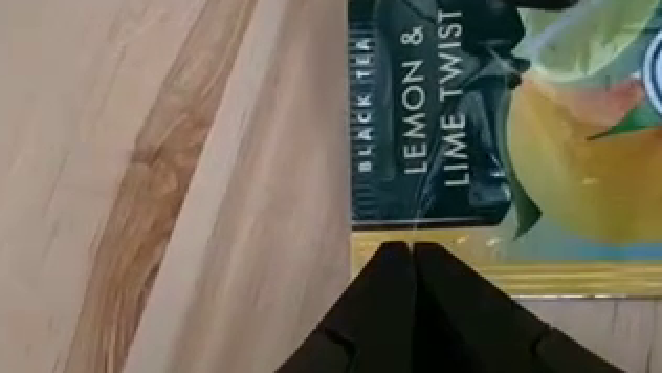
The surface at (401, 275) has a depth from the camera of 0.09 m.
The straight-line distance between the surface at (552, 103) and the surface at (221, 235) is 0.06 m.
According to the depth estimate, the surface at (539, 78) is 0.11 m from the camera.
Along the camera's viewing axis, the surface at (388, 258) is 0.09 m out.
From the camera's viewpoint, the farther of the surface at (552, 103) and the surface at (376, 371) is the surface at (552, 103).
